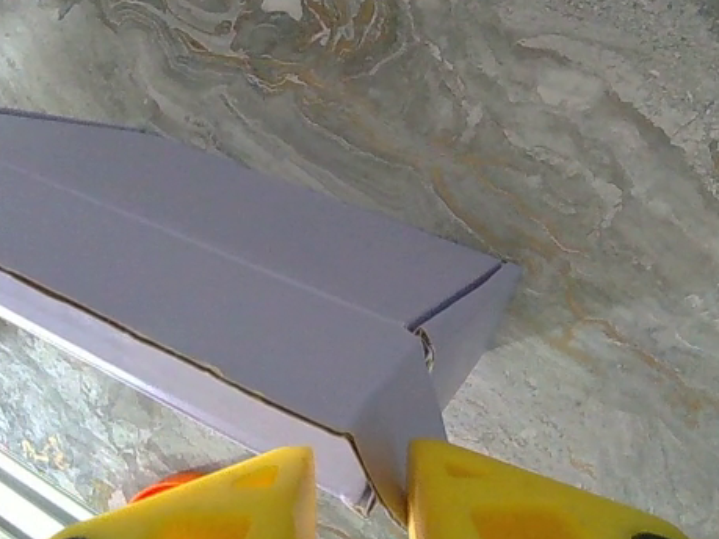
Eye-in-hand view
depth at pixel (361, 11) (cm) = 26.2
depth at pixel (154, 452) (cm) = 32.7
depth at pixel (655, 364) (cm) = 23.6
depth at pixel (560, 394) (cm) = 25.0
